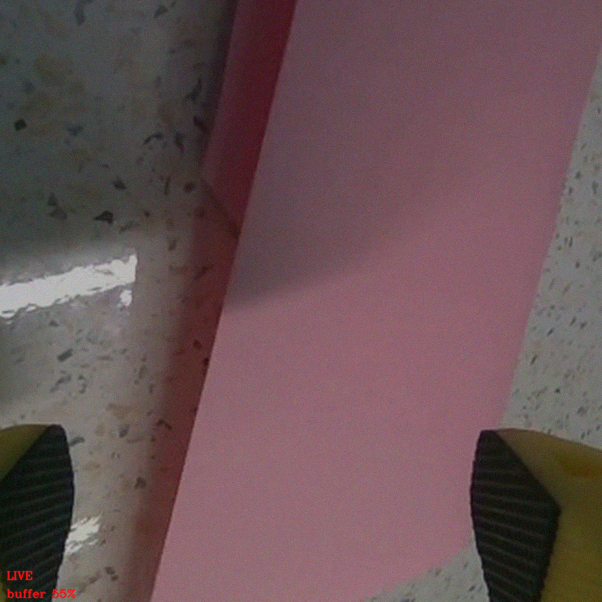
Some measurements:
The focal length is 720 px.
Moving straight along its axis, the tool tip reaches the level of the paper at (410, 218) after 5.4 cm.
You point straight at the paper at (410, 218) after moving 2.6 cm to the right and 0.7 cm up.
